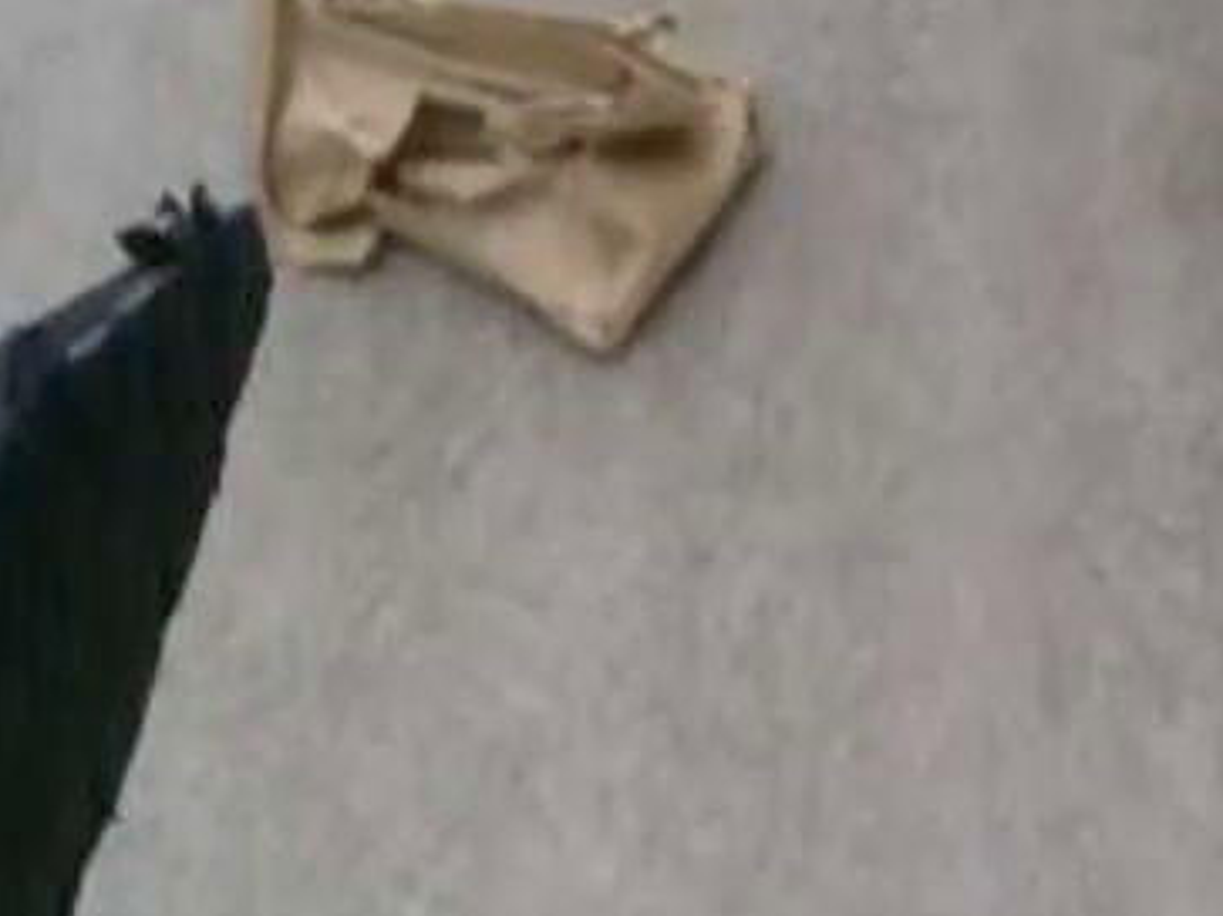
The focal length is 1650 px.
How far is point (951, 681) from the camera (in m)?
0.414
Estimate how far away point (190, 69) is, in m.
0.581
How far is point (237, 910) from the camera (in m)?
0.408
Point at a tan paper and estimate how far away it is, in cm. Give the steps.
Location: (550, 153)
Endpoints: (259, 99), (725, 206)
Size in the image = sqrt((725 - 259)**2 + (206 - 99)**2) = 478 px
True size ~ 15.1 cm
Depth = focal length * true size / size in the image = 1650 * 15.1 / 478 = 52.1 cm
